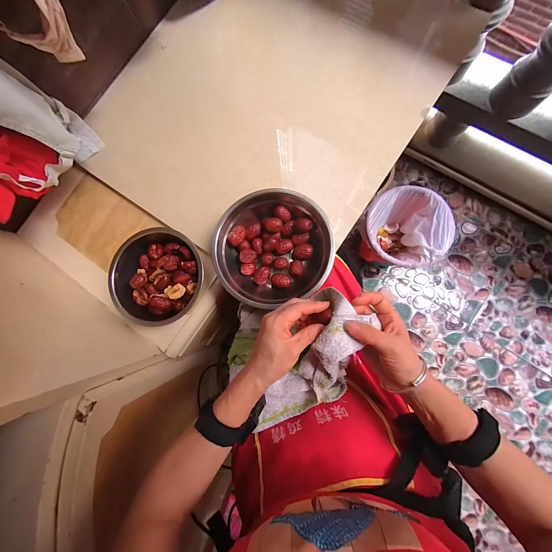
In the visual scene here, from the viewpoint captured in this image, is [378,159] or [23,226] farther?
[23,226]

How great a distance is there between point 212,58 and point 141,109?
211 mm

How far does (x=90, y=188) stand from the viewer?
1.707ft

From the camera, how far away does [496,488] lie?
0.251m

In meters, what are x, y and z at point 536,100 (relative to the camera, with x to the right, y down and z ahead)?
(0.632, -0.425, 0.593)

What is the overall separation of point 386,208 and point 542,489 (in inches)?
22.03

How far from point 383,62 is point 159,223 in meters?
0.626

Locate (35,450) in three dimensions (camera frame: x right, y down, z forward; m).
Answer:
(-0.272, 0.197, 0.277)

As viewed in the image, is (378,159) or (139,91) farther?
(139,91)

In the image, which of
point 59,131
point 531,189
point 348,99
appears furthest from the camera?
point 531,189

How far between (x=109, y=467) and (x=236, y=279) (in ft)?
1.065

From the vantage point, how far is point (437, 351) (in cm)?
78.2

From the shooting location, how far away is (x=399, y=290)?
0.815m

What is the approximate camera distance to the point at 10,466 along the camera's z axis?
284 millimetres

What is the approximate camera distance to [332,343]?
0.921ft

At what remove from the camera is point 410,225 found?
700 mm

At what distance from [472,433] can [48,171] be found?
2.388 ft

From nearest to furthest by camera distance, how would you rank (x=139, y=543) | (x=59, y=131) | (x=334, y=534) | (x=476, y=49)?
(x=334, y=534)
(x=139, y=543)
(x=59, y=131)
(x=476, y=49)

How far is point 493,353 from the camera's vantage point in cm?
77.2

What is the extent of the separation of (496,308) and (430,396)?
0.742 meters

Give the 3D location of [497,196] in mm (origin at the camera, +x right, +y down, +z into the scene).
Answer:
(709, -254, 784)

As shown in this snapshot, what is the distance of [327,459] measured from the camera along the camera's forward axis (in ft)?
1.041

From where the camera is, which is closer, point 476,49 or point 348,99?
point 348,99
